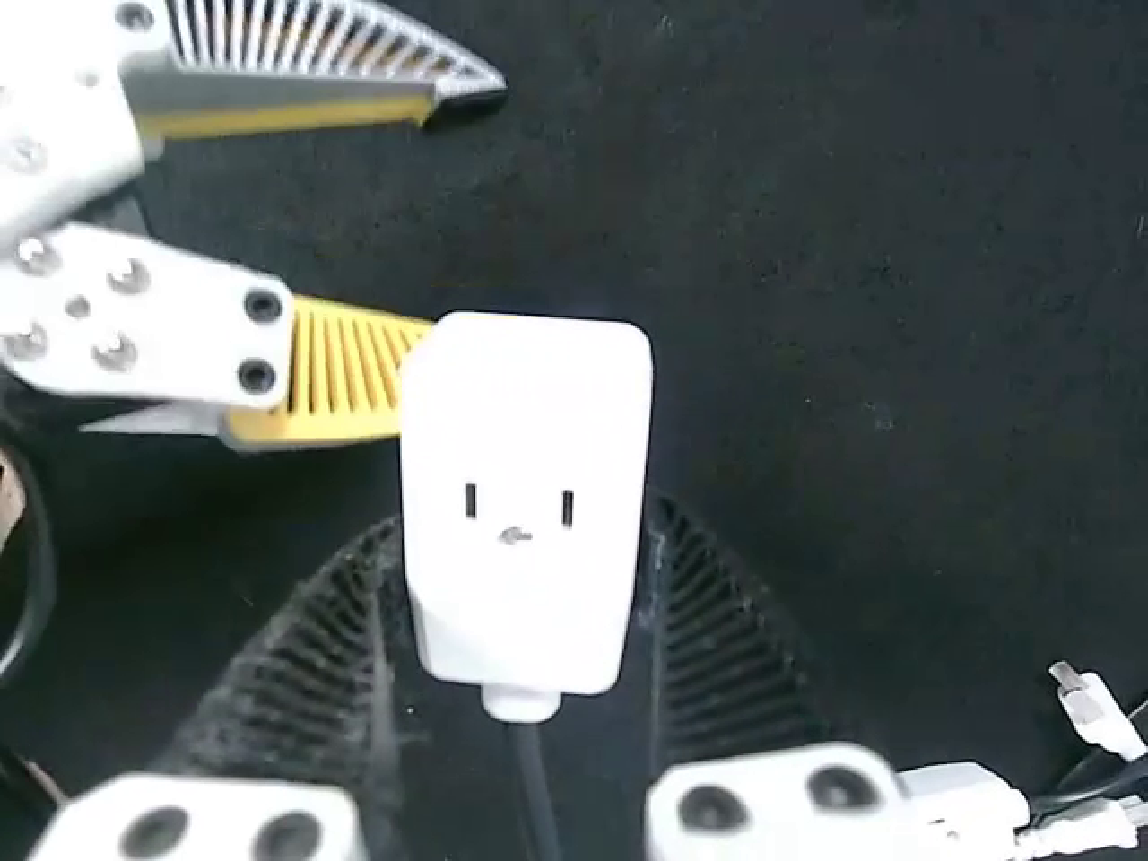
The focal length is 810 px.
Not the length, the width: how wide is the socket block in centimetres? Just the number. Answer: 3.3
